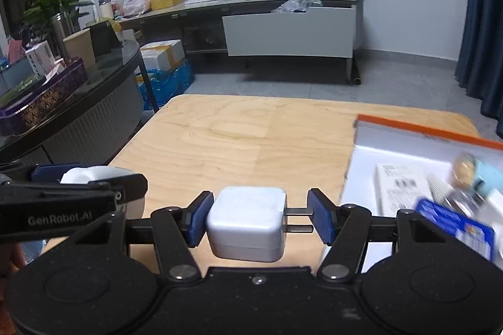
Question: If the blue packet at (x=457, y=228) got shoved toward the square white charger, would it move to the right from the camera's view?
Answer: No.

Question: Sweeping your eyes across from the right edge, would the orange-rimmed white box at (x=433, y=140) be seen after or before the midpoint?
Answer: Before.

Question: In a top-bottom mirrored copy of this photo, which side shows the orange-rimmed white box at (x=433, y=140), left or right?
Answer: Right.

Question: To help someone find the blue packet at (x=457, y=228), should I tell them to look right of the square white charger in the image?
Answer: Yes.

